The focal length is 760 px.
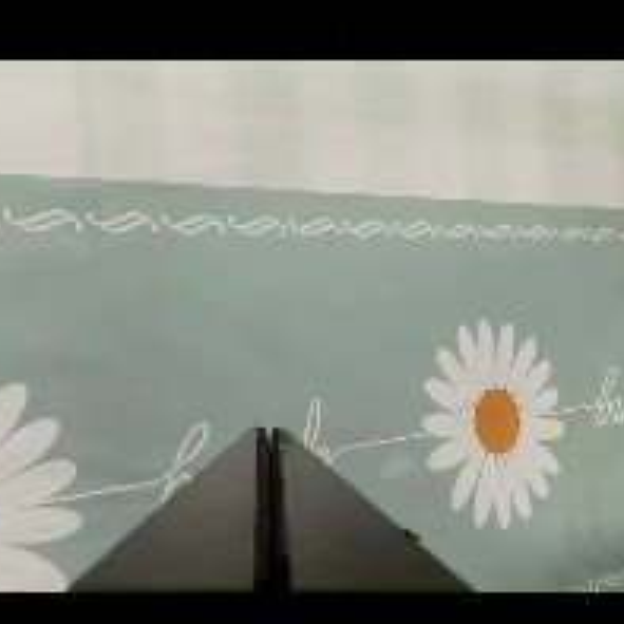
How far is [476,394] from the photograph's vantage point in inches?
17.41

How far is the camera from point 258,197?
0.375 metres

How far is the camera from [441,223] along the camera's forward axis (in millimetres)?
446

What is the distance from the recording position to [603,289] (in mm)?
527

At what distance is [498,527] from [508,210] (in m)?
0.192

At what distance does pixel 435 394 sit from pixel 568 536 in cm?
13.8

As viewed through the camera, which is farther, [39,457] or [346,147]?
[346,147]

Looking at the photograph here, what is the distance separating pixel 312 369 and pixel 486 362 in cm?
12.5

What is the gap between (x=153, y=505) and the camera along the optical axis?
1.055 feet

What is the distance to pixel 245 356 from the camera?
1.176 ft

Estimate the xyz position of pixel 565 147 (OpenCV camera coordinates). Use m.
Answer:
(0.170, -0.111, 0.524)

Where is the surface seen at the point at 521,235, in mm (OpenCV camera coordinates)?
(131, -48, 485)

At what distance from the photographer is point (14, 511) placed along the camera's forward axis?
288mm

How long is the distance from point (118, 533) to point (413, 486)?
0.539 feet

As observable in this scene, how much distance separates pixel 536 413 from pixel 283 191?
213 mm

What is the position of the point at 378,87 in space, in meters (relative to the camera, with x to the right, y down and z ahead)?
(0.037, -0.126, 0.432)

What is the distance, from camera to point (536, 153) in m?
0.505

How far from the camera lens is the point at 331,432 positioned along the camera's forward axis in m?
0.380

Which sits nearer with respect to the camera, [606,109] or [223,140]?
[223,140]

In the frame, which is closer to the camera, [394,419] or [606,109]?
[394,419]

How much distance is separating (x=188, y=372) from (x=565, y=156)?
1.044 ft
